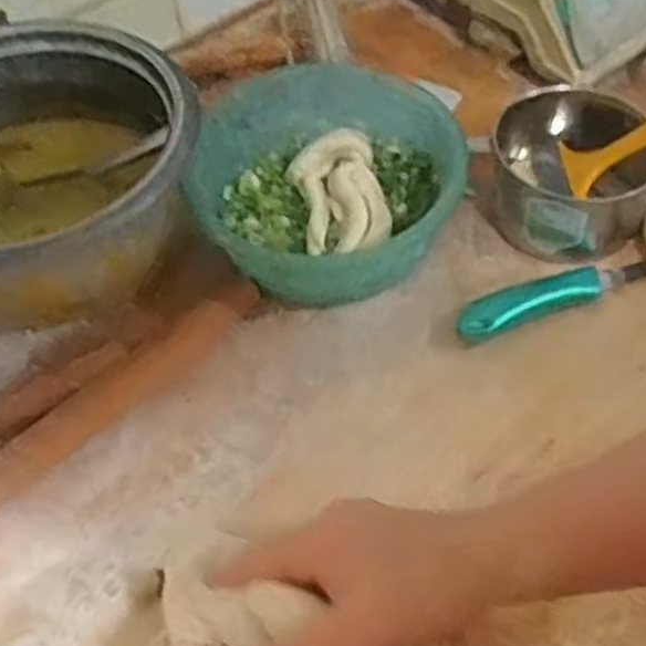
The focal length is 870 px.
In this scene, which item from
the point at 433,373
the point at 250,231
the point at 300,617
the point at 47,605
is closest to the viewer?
the point at 300,617

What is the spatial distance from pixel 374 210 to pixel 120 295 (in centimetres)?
21.8

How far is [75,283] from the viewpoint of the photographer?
0.66m

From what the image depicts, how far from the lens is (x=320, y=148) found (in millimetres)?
767

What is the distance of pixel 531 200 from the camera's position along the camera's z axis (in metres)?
0.68

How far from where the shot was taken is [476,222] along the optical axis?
2.508ft

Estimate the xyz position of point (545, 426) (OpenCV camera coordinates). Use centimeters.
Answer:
(16.3, 7.6, 62.7)

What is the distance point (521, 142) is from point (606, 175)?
0.10 metres

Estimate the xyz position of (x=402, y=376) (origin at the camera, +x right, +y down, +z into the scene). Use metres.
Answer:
(0.061, 0.042, 0.672)

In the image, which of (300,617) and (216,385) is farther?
(216,385)

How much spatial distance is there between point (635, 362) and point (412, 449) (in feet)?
0.65

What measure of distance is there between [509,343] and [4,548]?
15.30 inches

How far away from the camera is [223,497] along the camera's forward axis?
611 mm

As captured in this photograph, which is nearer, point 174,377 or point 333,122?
point 174,377

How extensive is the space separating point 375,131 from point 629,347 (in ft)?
0.96

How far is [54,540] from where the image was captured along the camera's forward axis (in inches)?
23.76

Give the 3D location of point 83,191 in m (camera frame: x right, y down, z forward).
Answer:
(-0.189, -0.104, 0.722)

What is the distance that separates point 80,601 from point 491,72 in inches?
23.57

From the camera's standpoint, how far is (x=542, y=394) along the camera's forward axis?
654 mm

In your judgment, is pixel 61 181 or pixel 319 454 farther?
pixel 61 181

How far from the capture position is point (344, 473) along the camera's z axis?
0.61 metres

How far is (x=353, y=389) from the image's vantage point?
664 millimetres

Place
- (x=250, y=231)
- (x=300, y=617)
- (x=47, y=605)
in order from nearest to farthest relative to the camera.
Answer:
(x=300, y=617) → (x=47, y=605) → (x=250, y=231)
